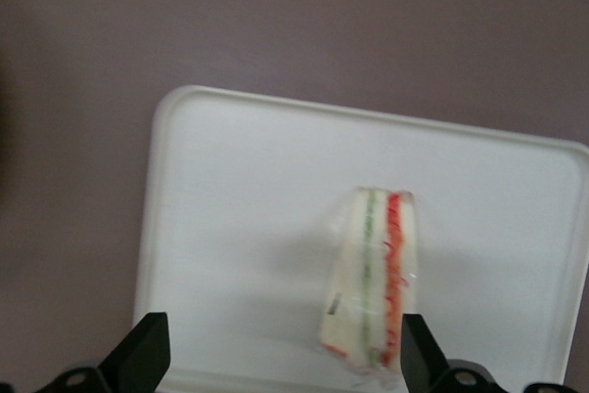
The axial distance from the jaws to the sandwich is 6.9 inches.
In the photo, the sandwich is found to the right of the gripper.
